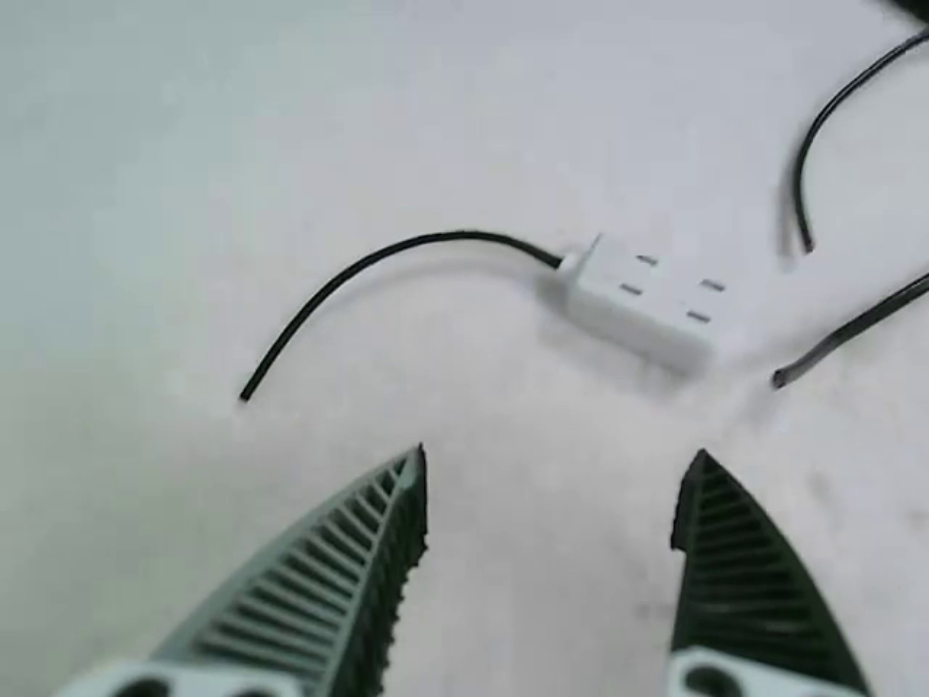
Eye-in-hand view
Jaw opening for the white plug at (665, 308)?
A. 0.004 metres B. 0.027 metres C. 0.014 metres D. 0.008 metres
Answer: B
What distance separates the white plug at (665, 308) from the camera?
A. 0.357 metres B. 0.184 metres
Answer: B
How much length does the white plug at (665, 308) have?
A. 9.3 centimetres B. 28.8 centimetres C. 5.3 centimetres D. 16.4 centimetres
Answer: C
